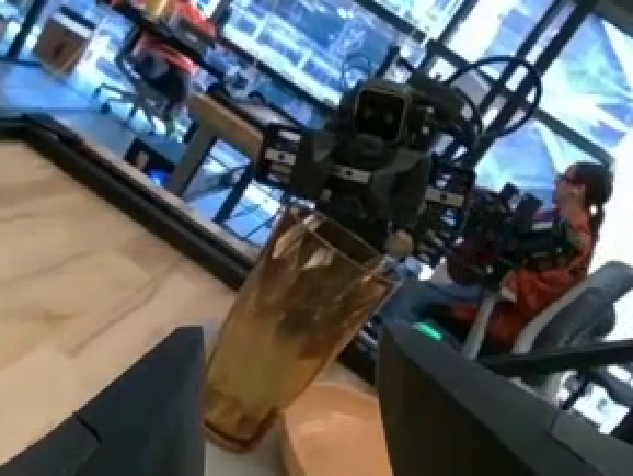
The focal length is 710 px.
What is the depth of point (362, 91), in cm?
60.6
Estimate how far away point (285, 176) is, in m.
0.623
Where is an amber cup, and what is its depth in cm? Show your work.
Position in the image: (318, 284)
Edge pixels: (236, 297), (322, 368)
Span in pixels = √((322 - 236)² + (368 - 297)²) = 112 px
Physical span ≈ 7.6 cm
Distance = focal length · physical span / span in pixels = 710 · 7.6 / 112 = 48.2 cm
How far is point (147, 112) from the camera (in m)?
4.856
